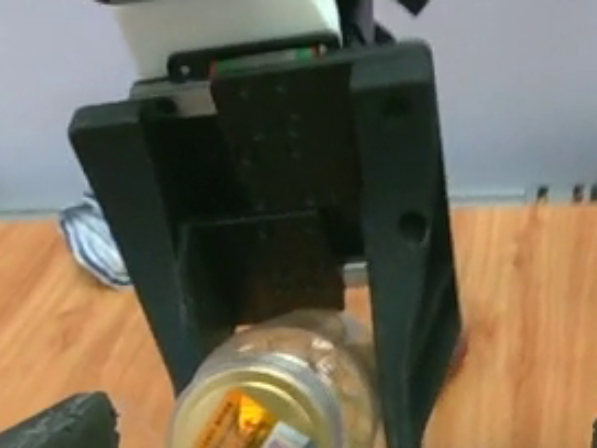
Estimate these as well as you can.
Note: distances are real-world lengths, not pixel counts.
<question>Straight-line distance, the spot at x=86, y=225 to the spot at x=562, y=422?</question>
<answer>46.6 centimetres</answer>
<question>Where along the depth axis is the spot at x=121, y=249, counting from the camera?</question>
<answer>24.7 centimetres</answer>
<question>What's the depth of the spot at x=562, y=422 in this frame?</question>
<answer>49.0 centimetres</answer>
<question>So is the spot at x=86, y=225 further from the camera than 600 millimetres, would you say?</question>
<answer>Yes</answer>
